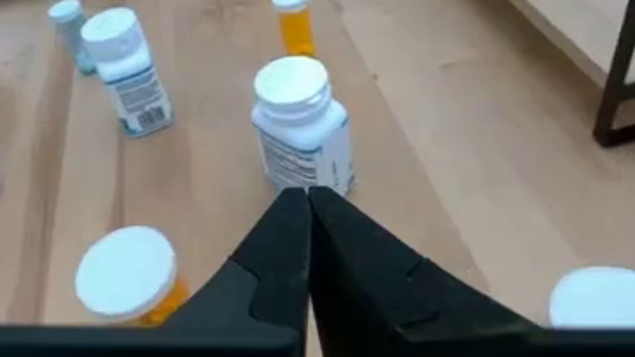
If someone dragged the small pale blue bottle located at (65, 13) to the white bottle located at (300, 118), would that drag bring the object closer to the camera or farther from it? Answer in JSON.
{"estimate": "closer"}
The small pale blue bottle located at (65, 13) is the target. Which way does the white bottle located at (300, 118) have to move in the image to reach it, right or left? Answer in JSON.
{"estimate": "left"}
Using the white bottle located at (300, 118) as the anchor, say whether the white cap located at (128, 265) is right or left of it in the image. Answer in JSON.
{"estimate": "left"}
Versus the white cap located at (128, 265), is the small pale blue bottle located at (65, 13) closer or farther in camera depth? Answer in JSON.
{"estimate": "farther"}
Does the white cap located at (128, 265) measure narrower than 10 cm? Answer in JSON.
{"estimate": true}
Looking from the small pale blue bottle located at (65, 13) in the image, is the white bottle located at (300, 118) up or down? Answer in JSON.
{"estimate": "down"}
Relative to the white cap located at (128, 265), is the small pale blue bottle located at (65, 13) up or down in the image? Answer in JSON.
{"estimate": "up"}
